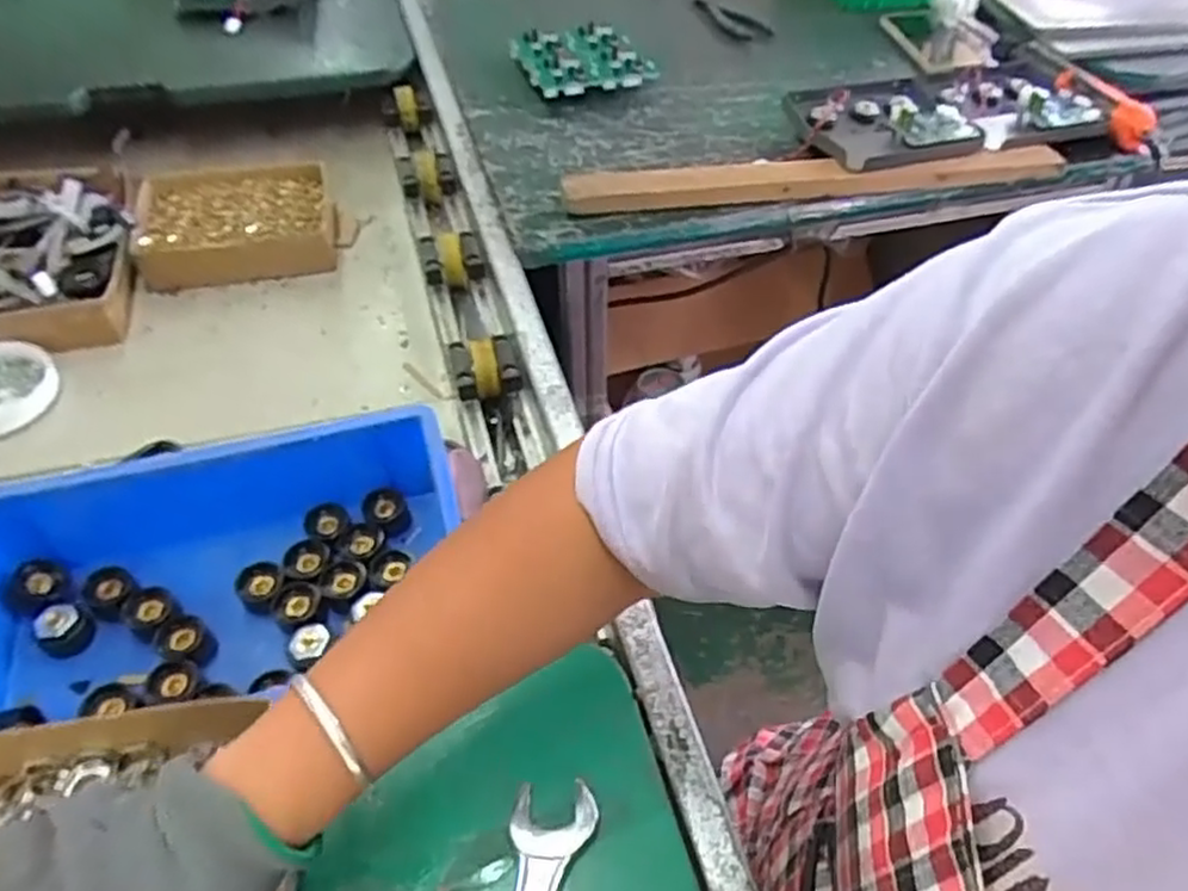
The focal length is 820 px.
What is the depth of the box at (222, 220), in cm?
80.2
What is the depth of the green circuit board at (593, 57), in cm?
88.6
